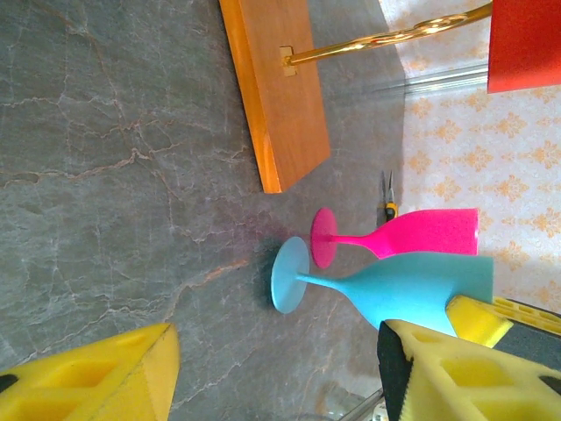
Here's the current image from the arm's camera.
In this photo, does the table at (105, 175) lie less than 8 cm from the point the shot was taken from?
No
